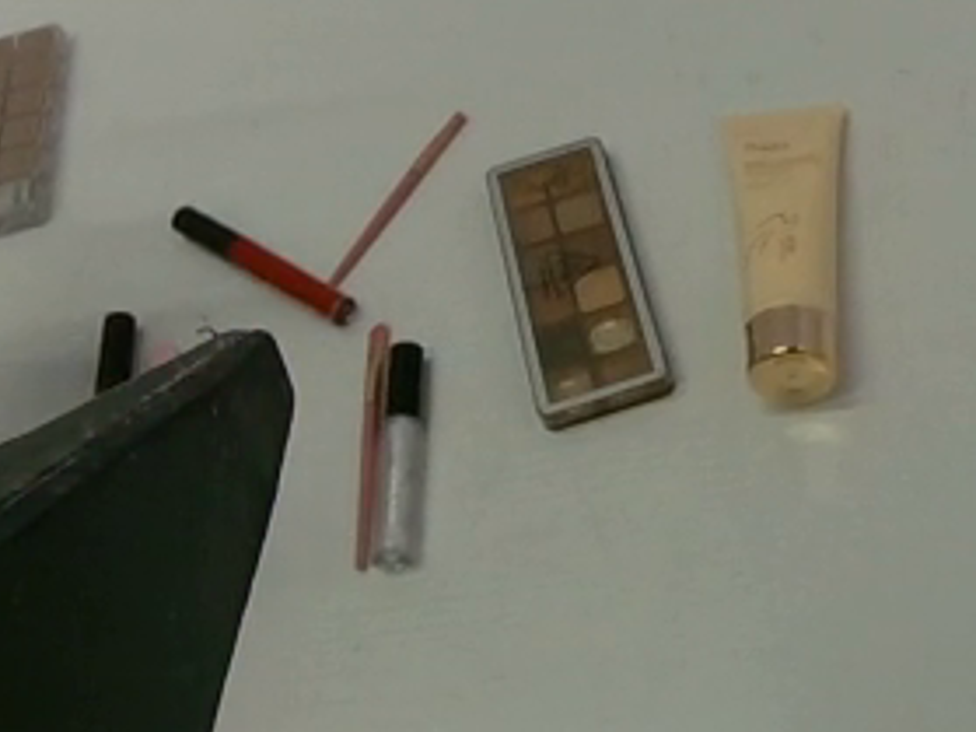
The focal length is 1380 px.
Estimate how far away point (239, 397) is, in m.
0.14
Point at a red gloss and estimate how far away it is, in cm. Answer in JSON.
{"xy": [260, 264], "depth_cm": 57.9}
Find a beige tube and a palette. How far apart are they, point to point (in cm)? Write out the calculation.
Beige tube: pixel (788, 250), depth: about 51.7 cm
Palette: pixel (578, 278), depth: about 55.0 cm
Difference in the image plane: about 8.2 cm
Depth difference = 55.0 - 51.7 = 3.3 cm
Straight-line distance = sqrt(difference in the image plane^2 + depth difference^2) = sqrt(8.2^2 + 3.3^2) = 8.8 cm
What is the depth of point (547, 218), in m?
0.57
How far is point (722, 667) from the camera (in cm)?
44.8
